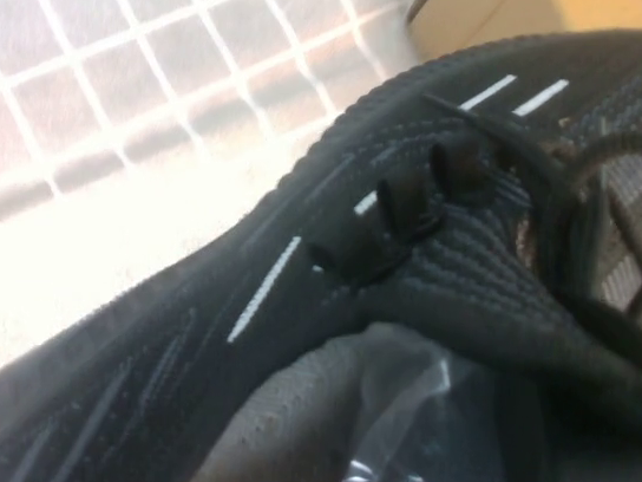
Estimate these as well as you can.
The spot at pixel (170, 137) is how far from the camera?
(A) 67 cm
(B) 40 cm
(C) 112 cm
B
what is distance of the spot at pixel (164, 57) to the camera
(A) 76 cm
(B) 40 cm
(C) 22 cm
B
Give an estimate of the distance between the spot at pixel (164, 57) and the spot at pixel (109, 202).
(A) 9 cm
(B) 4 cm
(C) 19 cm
A
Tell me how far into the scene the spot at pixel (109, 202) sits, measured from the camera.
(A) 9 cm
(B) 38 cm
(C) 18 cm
B
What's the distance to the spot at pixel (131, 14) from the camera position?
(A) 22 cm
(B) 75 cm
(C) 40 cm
C
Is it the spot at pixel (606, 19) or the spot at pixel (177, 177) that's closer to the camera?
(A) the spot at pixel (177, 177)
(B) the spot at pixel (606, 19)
A
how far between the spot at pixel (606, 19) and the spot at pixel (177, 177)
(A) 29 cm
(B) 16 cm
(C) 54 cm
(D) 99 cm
A
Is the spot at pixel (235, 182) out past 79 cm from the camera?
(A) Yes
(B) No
B
